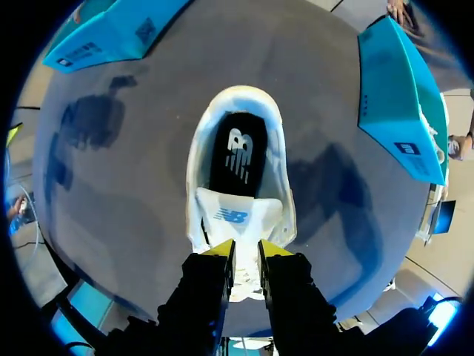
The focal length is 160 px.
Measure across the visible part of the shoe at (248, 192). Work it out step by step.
Actual size ≈ 8.3 cm
Edges: (186, 195), (290, 191)
Apparent size = √((290 - 186)² + (195 - 191)²) = 104 px
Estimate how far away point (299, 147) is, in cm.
22.1
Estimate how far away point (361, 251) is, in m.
0.288
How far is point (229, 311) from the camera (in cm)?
26.9
